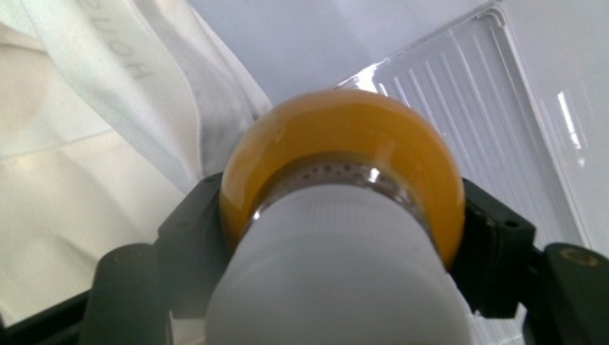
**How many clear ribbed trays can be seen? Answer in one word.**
One

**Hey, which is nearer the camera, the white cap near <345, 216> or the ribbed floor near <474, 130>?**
white cap

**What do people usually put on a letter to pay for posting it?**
A postage stamp

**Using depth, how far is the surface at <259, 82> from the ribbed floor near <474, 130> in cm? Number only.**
14.0

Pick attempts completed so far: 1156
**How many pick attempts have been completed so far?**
1156 pick attempts

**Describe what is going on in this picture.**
Black gripper fingers are on either side of a shiny orange bottle with a white cap, seen from above. A pale cloth with some printed lettering lies to the left, and a clear plastic tray with ridges is to the right. The surface underneath is a plain, light colour.

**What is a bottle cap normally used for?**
It closes a bottle so the contents stay inside.

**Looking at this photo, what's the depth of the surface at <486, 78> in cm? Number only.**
19.0

